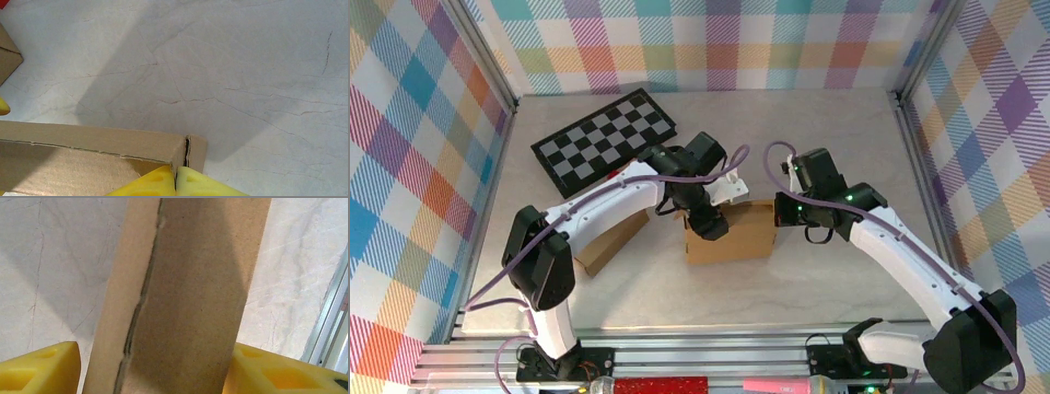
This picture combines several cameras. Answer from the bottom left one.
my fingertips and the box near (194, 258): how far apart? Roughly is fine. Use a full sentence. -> The box near (194, 258) sits 4 cm from the gripper's fingertips.
